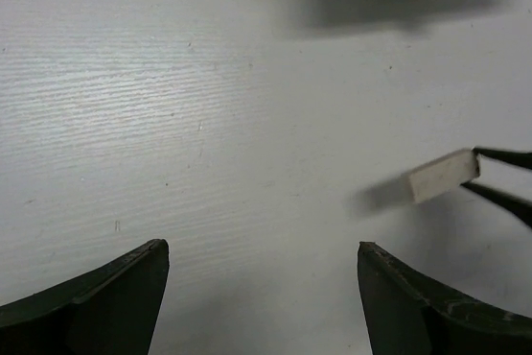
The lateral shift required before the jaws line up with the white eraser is one hundred fifteen millimetres right.
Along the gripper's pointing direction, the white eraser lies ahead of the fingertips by ninety-two millimetres.
